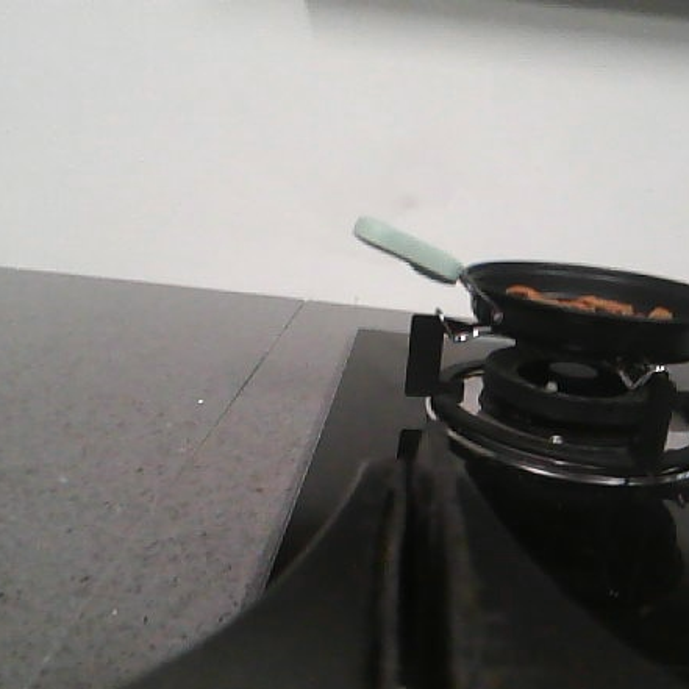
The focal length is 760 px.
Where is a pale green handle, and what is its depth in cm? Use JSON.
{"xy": [405, 250], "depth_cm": 39.2}
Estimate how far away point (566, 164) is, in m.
0.705
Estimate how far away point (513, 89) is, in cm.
68.7
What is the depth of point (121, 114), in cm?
69.7
